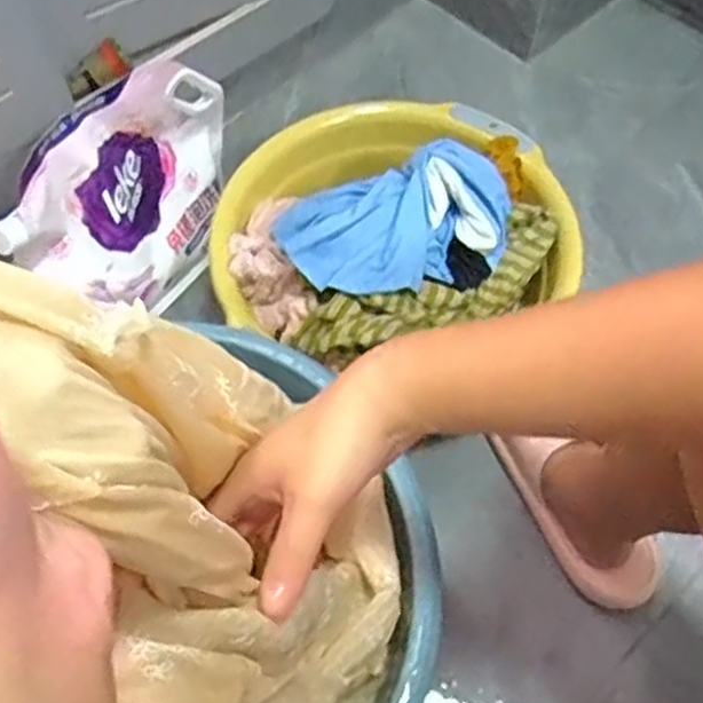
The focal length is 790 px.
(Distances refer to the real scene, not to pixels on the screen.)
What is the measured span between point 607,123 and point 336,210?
0.484 metres

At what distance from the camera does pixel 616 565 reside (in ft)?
2.472

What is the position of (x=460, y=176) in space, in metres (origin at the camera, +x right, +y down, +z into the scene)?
(0.104, -0.166, 0.754)

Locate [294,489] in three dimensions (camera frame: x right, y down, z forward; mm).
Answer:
(-26, 63, 358)

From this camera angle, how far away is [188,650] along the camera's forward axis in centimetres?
31.9

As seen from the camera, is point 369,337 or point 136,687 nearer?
point 136,687

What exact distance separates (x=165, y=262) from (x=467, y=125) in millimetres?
373

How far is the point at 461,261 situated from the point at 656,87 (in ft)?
1.580

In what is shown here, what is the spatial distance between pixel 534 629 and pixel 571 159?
0.608 m

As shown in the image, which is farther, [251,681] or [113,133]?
[113,133]

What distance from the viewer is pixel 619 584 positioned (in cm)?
75.1

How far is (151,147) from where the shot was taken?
0.847 meters

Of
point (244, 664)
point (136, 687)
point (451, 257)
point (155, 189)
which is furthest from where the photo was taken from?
point (155, 189)

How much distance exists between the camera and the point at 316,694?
0.432 metres

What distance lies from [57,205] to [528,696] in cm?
64.7

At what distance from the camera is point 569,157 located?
1051 mm

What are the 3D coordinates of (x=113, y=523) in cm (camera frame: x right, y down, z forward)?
(-6.7, 4.8, 21.7)

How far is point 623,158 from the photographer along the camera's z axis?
1.034 metres

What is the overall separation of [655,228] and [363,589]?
68.9 cm

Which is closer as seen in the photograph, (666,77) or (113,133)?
(113,133)

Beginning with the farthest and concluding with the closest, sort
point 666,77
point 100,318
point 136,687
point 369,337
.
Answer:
point 666,77 → point 369,337 → point 136,687 → point 100,318

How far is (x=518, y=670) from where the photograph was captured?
29.21 inches

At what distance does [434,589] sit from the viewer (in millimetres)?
615
